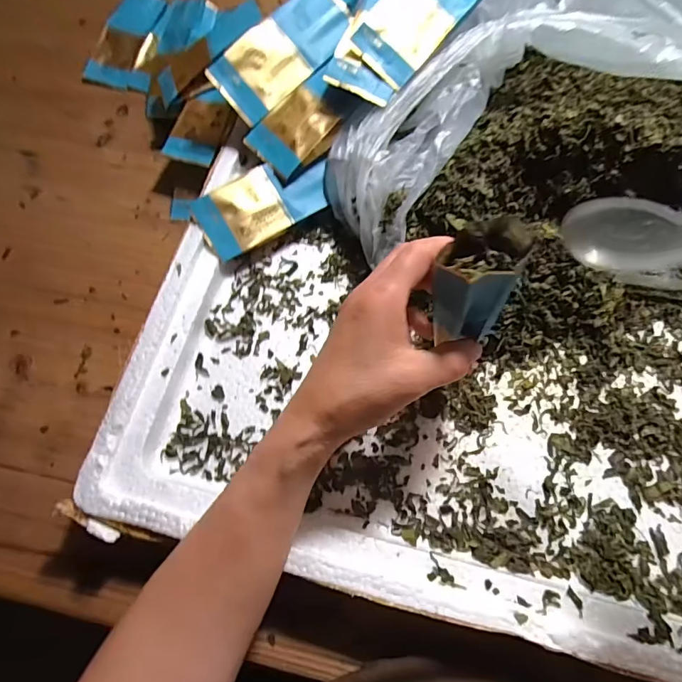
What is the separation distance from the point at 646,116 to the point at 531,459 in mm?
283

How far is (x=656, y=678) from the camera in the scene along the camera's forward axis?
0.250m

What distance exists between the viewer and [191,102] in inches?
16.73

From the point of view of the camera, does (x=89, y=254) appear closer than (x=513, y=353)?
No

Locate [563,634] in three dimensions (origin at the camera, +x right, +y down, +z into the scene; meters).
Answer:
(0.131, 0.173, 0.259)

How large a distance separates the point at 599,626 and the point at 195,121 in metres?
0.505

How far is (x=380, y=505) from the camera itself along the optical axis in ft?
1.033

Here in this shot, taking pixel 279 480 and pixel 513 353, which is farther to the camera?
pixel 513 353

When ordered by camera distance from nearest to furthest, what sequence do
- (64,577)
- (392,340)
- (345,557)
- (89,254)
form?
(392,340) → (345,557) → (64,577) → (89,254)

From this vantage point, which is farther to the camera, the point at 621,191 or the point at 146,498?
the point at 621,191

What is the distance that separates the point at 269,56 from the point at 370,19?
0.088m

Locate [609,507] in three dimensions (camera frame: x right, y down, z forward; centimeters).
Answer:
(18.9, 11.7, 30.7)

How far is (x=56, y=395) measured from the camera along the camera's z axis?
377 millimetres

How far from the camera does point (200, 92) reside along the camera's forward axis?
428mm

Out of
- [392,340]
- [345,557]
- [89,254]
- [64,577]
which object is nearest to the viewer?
[392,340]

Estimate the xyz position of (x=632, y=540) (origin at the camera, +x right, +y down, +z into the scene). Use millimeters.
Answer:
(199, 136, 298)

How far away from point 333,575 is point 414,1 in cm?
42.5

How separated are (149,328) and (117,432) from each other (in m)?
0.080

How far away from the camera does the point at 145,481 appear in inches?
12.10

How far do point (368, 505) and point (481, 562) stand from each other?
0.083m

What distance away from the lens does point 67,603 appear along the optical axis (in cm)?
32.8

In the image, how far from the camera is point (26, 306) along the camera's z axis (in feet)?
1.335

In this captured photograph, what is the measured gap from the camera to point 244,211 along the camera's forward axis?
0.366 m
